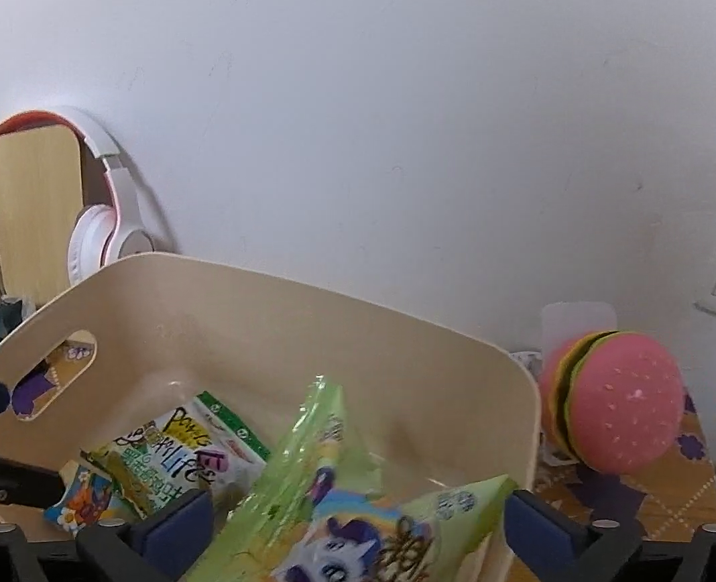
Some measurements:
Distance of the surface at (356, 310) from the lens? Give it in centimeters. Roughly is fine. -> 29 cm
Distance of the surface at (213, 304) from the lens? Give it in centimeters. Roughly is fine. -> 33 cm
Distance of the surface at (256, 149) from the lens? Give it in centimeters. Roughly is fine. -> 38 cm
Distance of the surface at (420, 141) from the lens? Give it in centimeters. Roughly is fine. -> 36 cm
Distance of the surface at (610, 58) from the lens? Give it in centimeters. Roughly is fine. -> 29 cm
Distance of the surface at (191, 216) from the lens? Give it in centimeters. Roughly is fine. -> 43 cm
